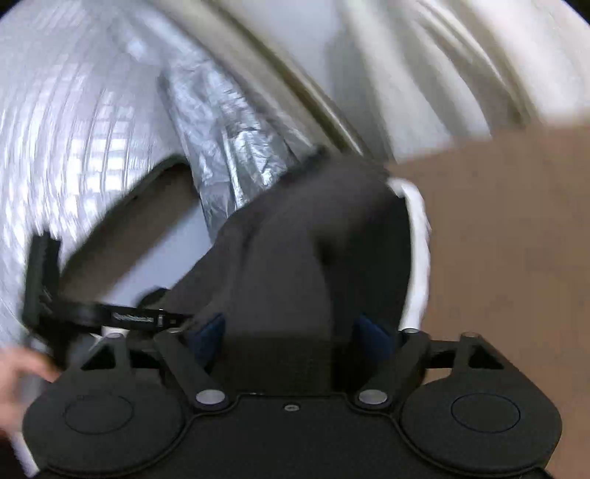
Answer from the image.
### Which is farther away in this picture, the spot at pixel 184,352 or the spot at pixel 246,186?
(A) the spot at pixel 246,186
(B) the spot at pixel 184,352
(A)

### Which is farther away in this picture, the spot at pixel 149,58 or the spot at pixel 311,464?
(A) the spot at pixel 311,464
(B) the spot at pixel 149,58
(B)

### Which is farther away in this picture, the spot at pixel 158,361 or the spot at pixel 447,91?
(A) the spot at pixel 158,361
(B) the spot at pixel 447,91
(B)

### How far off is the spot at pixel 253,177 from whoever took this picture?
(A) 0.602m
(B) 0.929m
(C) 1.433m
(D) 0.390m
(B)

